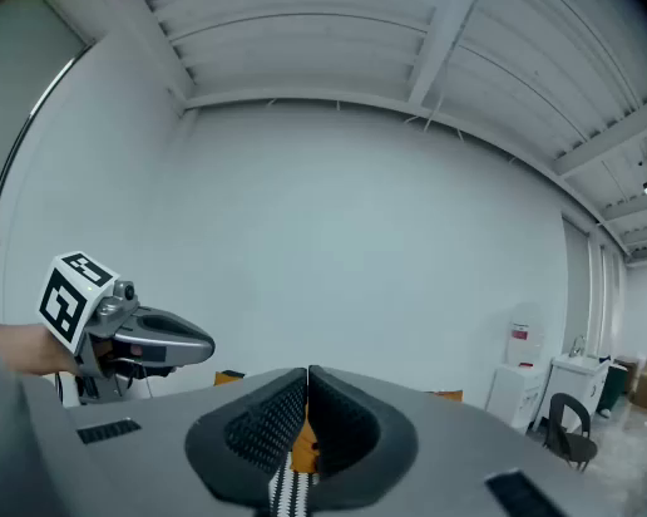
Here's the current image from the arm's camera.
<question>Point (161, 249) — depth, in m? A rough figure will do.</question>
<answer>1.20</answer>
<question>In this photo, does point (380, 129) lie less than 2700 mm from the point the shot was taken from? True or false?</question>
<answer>True.</answer>
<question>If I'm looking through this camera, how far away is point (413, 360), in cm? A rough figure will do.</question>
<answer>118</answer>
